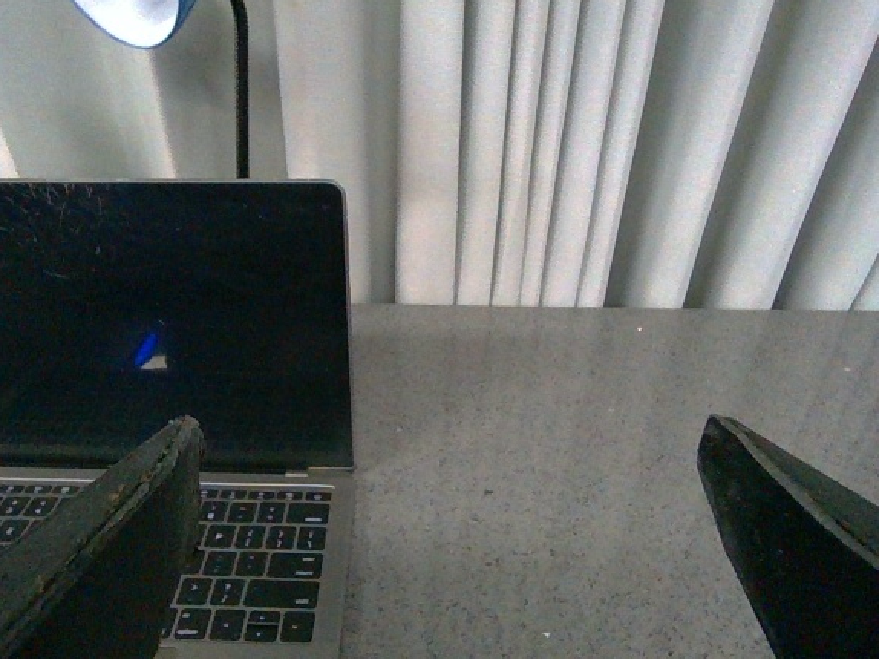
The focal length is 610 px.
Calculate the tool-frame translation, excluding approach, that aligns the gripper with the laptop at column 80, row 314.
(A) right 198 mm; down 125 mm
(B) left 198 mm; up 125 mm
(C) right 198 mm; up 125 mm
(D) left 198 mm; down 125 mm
D
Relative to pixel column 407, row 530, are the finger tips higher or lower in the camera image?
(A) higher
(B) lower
A
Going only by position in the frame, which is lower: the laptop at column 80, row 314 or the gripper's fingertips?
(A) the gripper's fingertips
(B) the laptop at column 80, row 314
A
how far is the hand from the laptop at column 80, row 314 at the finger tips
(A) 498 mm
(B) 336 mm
B
